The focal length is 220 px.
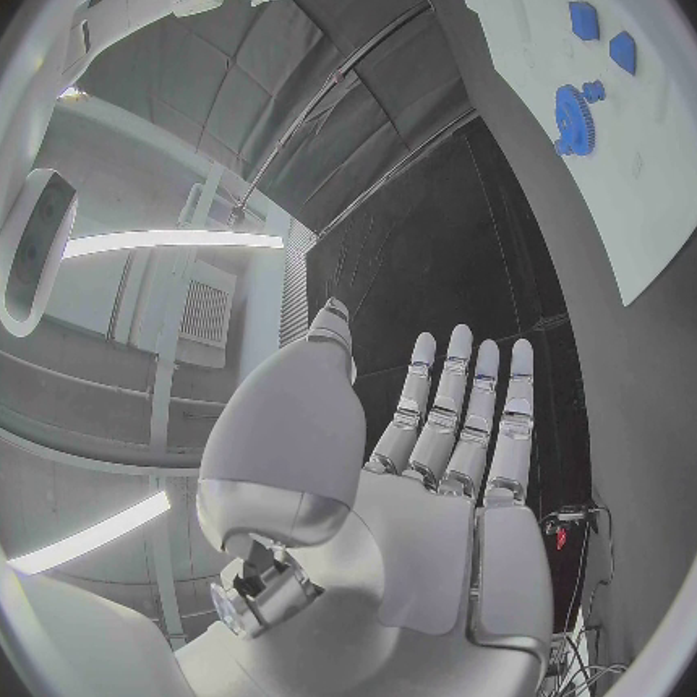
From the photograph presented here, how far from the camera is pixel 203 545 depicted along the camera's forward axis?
1.556 metres

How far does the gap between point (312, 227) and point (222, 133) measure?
2.474 feet

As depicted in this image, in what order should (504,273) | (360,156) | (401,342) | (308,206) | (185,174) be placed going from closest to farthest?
(504,273), (401,342), (360,156), (308,206), (185,174)

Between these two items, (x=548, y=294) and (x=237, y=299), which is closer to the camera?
(x=548, y=294)

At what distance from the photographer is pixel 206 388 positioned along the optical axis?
1.818 meters

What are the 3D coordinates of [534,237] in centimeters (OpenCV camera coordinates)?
(60.5, -29.0, 53.6)

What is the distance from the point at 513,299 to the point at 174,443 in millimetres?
2369

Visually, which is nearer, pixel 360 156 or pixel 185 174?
pixel 360 156

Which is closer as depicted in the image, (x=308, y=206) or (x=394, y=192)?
(x=394, y=192)

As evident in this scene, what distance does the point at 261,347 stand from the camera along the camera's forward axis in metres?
1.879

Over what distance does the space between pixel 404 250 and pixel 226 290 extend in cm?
190.3

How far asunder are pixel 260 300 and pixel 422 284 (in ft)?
5.510

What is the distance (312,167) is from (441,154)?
700mm

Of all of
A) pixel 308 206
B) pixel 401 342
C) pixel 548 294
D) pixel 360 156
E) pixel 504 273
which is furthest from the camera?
pixel 308 206

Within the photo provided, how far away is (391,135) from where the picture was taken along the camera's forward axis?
2.976ft

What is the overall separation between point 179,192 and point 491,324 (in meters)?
2.884

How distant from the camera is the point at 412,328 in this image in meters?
0.829

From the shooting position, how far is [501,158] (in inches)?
23.08

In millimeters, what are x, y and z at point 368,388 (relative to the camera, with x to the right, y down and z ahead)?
(85, 133, 927)

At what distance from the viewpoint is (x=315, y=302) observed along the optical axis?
124.8cm

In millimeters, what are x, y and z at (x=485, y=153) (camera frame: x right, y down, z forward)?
(526, -606, 631)

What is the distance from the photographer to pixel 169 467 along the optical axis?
4.162 feet

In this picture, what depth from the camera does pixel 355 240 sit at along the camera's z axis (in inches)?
42.50
